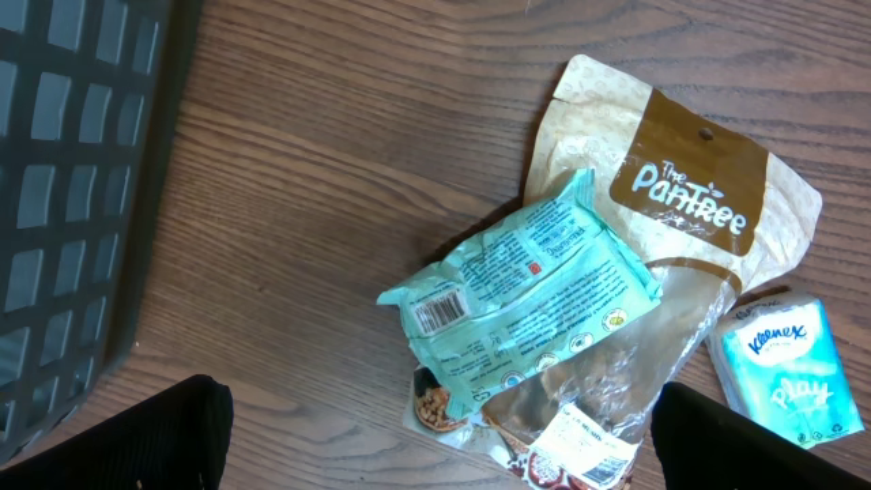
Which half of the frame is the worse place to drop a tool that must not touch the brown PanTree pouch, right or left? right
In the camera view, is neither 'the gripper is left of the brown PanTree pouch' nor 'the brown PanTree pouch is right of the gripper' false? yes
